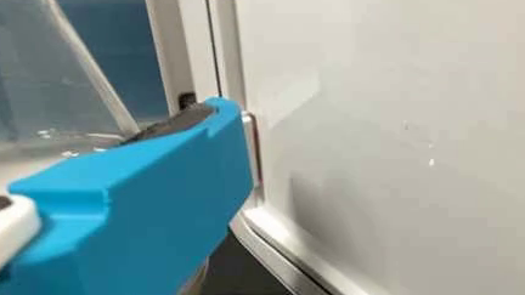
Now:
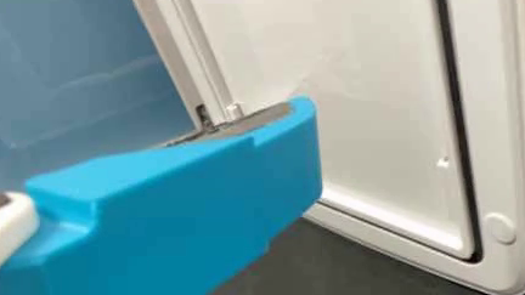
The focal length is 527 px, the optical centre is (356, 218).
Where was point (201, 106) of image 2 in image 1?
[188, 94]
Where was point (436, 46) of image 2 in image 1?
out of view
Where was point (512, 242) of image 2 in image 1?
out of view
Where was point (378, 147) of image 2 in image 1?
out of view
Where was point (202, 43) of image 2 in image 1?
[225, 3]
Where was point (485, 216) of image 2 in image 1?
out of view
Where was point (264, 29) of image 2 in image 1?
[364, 17]
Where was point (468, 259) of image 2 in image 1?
out of view
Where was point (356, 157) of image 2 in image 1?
[462, 284]
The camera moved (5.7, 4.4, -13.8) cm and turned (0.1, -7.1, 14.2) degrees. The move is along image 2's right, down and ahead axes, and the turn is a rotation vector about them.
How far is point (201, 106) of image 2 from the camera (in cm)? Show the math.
In image 1: (188, 94)
Lens distortion: small
Without the rotation = (188, 94) rotated by (-0.1, 7.1, -14.2) degrees = (233, 135)
Shift in x = 233 - 201 = 32 px
Pixels from centre = 233 - 356 = -123 px
Depth = (focal length * move right - pixels from centre * move ahead) / shift = (527 * 5.7 - (-123) * (-13.8)) / 32 = (3003.9 - 1697.4) / 32 = 1306.5 / 32 = 40.8 cm
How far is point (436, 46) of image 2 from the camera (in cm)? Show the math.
In image 1: out of view, so can't triangulate
Depth by eye: about 20.5 cm
